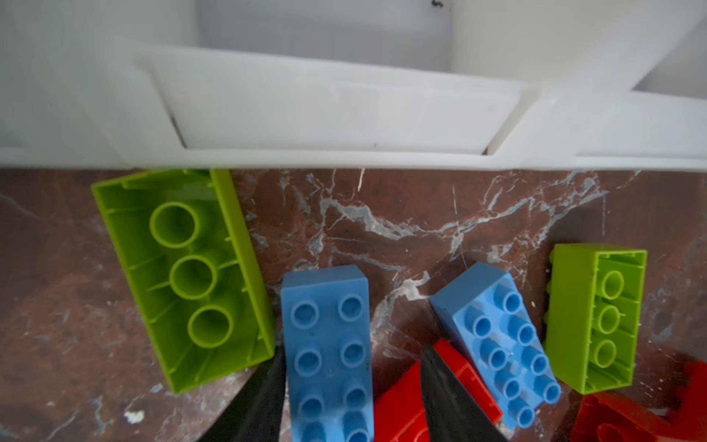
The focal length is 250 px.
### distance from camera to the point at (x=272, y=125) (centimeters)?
6.2

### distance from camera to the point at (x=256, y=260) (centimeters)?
9.6

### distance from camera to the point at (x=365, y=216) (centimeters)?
11.0

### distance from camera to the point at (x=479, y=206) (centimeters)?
12.2

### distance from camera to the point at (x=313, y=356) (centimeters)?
8.9

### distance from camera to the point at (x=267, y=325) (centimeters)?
8.6

